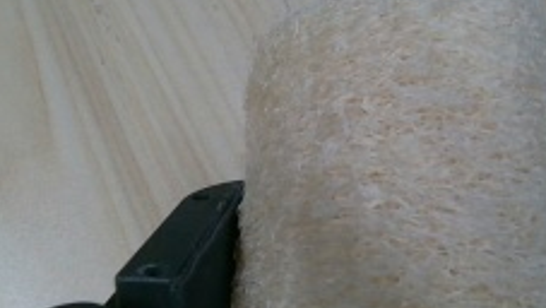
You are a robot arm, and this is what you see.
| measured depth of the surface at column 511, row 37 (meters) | 0.079 |
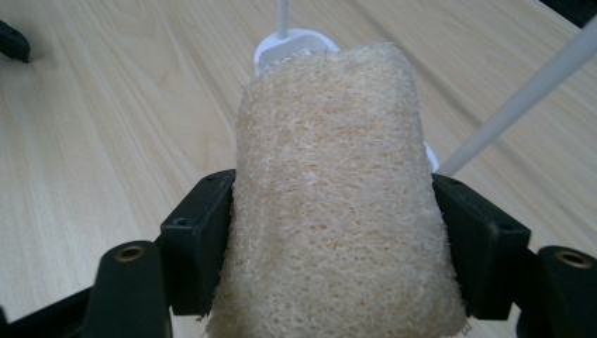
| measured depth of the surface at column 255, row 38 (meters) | 0.256 |
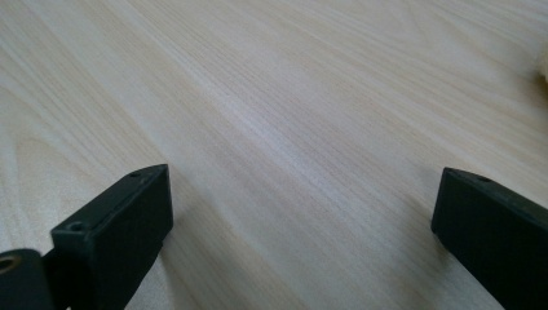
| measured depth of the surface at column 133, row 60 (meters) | 0.133 |
